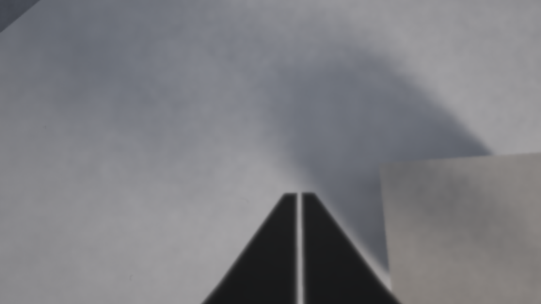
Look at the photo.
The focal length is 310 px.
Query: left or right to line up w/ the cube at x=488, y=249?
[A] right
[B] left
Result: A
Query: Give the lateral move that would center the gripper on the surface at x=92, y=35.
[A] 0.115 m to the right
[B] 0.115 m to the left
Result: B
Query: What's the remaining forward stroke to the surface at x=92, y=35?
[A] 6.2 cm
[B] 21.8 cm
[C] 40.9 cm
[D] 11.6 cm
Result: D
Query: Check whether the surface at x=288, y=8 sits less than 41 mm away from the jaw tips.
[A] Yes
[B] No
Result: B
